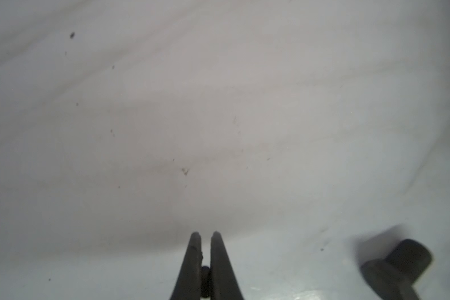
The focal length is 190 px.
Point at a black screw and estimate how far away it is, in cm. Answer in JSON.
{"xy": [390, 274], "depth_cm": 11.5}
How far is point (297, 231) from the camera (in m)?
0.131
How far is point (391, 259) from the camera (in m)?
0.123
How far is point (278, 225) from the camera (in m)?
0.131
